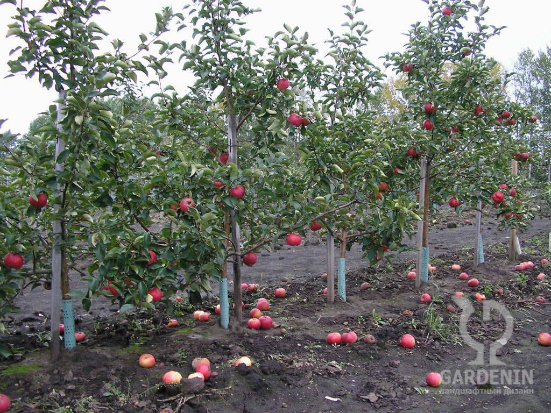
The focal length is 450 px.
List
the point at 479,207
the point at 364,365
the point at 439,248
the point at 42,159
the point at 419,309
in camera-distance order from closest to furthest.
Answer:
1. the point at 42,159
2. the point at 364,365
3. the point at 419,309
4. the point at 479,207
5. the point at 439,248

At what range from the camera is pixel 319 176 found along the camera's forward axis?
3.84 m

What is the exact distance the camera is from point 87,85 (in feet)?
9.18

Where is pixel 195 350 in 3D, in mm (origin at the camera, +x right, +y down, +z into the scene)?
(-609, 1089, 3373)

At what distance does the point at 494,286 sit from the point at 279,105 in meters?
3.60

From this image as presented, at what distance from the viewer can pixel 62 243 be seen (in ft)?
9.32

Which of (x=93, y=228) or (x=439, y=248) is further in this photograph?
(x=439, y=248)

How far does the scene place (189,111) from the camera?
3.76 meters

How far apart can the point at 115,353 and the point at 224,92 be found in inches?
87.3

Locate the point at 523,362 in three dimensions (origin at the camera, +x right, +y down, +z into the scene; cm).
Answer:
(187, 118, 337)

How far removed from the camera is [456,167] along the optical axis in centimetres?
511

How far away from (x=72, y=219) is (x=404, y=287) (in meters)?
3.92

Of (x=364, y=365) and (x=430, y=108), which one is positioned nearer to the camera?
(x=364, y=365)

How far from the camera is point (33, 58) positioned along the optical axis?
2703mm

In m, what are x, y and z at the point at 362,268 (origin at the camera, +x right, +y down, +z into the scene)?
(1.30, 0.93, 6.69)

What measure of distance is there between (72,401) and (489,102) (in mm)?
4747

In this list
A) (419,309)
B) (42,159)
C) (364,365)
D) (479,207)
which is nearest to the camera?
(42,159)

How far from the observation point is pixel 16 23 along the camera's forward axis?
265cm

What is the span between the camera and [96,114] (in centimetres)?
247

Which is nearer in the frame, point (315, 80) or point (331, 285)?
point (315, 80)

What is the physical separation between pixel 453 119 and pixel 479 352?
101 inches

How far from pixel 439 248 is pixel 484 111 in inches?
159

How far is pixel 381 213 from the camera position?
3.69 metres
